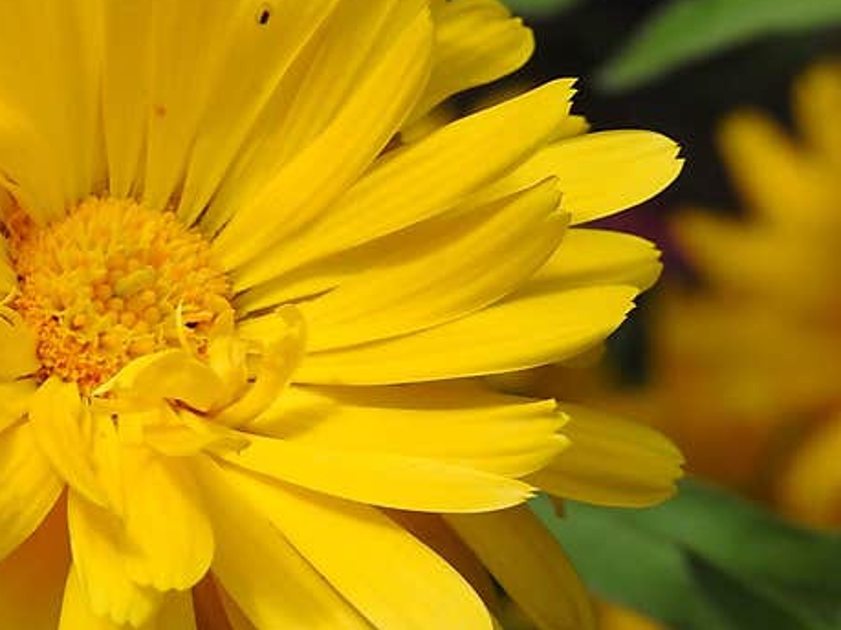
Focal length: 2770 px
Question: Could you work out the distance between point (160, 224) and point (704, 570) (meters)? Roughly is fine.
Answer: It's about 0.05 meters.

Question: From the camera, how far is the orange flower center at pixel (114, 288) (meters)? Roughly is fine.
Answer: Its depth is about 0.18 meters.

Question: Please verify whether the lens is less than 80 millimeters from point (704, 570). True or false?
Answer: false

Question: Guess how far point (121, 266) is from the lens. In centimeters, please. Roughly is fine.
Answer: It's 19 centimeters away.

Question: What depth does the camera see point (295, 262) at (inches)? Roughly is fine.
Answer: Somewhere near 7 inches.

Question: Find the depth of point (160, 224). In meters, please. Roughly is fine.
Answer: I'd say 0.19 meters.

